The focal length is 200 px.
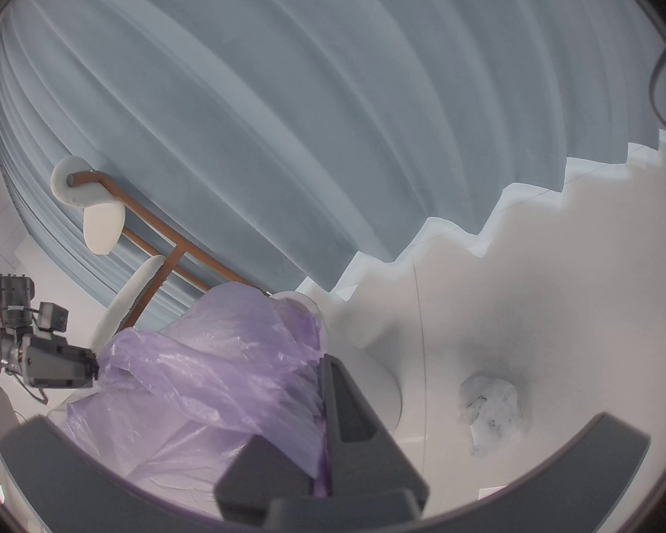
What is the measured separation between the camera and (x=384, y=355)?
1.241 ft

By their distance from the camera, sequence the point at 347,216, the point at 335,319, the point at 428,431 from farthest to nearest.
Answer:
the point at 335,319 > the point at 347,216 > the point at 428,431

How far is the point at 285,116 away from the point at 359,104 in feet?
0.43

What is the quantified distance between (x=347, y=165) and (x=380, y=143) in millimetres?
83

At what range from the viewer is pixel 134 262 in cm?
62.4

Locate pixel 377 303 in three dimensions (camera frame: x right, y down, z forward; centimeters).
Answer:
(10.4, 8.7, 47.0)

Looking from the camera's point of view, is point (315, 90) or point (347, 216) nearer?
point (315, 90)

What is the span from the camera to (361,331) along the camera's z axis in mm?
451

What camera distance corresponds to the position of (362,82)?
0.855 feet

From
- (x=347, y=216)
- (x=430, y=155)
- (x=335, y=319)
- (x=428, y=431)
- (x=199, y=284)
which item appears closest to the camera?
(x=428, y=431)

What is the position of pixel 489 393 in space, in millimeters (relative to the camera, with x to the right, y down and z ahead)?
(201, 163, 198)

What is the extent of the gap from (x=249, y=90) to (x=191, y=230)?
0.38m

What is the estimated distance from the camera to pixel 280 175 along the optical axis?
392mm

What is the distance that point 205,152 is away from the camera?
1.005ft

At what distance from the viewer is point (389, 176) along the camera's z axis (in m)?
0.37

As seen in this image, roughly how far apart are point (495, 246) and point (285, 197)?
17.33 inches

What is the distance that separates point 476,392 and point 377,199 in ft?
1.17

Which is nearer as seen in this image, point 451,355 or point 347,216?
point 451,355

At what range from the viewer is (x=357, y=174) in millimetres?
343

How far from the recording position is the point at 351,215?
1.316 ft

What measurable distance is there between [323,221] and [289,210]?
8.5 cm

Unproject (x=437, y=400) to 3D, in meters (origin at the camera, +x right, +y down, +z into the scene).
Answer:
(0.162, 0.207, 0.263)
